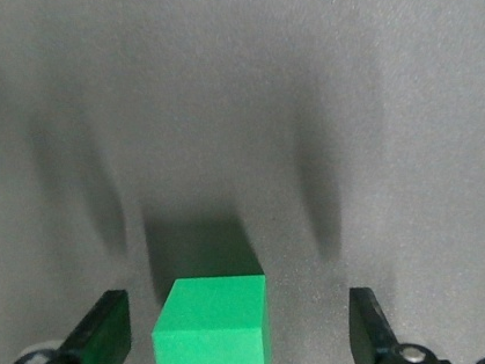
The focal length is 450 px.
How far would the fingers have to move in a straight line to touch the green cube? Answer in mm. 30 millimeters
